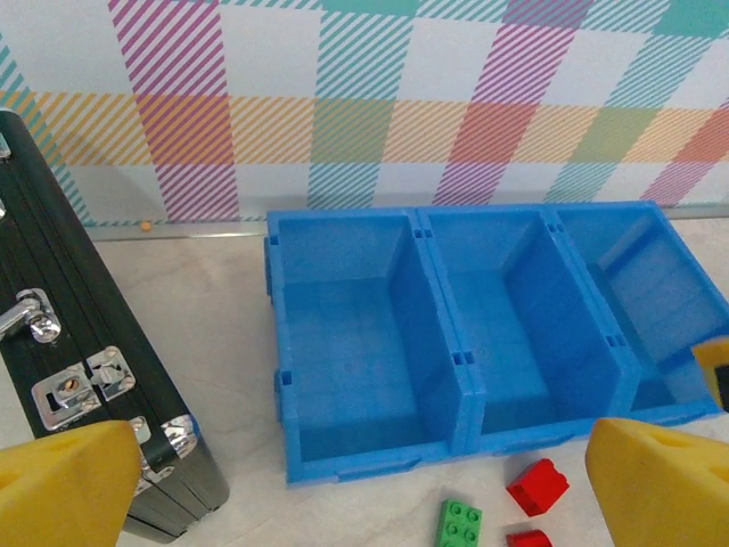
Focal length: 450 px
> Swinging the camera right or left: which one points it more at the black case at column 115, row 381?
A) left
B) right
A
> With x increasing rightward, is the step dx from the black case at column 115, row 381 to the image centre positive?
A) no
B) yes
B
